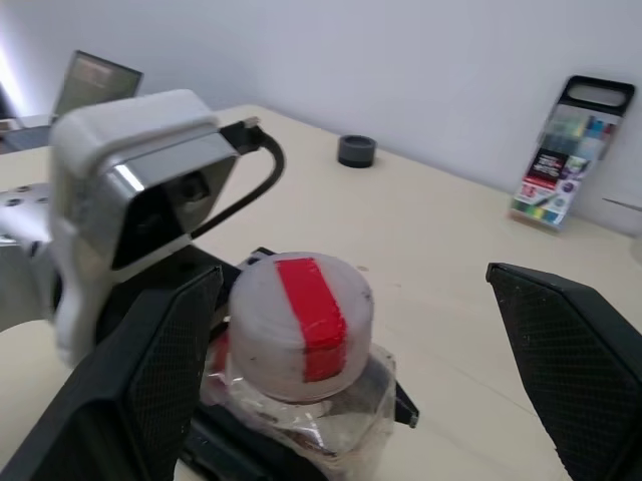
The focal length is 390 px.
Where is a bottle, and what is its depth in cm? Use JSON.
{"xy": [299, 371], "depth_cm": 9.5}
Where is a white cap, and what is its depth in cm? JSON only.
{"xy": [302, 306], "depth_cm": 9.8}
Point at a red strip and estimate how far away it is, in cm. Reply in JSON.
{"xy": [324, 330], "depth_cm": 9.4}
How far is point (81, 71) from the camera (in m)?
1.11
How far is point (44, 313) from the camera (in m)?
0.18
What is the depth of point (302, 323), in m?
0.09
